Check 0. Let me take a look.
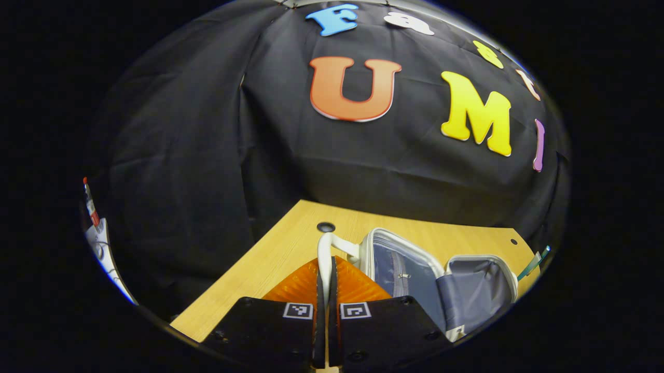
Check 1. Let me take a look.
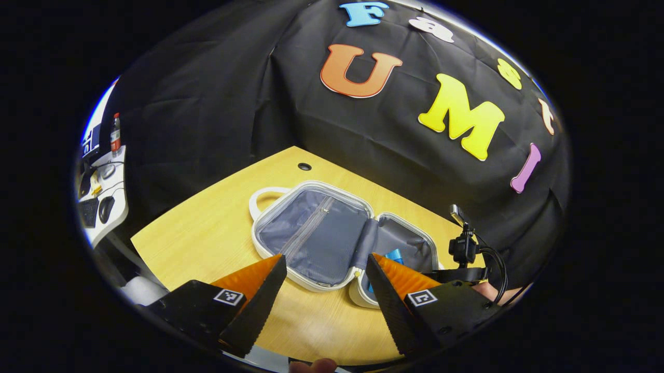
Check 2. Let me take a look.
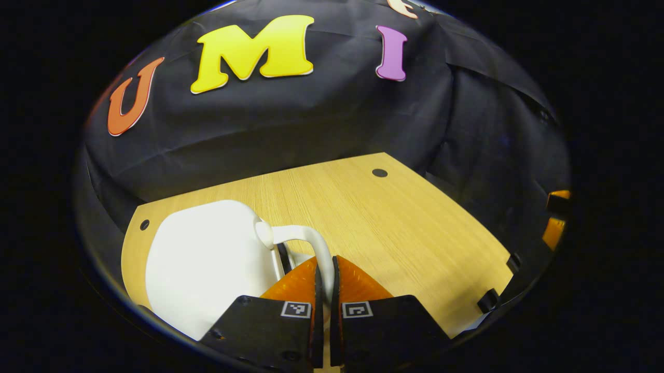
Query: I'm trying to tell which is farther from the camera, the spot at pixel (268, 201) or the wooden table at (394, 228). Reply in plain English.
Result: It's the spot at pixel (268, 201).
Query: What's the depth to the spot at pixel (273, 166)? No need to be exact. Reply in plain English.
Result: 48 cm, roughly.
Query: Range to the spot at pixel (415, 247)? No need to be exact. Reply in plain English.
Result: Roughly 29 cm.
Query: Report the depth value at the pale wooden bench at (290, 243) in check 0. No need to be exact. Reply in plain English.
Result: Depth: 35 cm.
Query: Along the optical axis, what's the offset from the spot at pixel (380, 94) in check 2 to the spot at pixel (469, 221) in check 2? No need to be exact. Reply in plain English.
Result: Depth difference is -11 cm.
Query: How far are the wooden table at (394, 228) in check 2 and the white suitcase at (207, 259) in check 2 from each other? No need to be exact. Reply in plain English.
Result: Estimated: 34 cm.
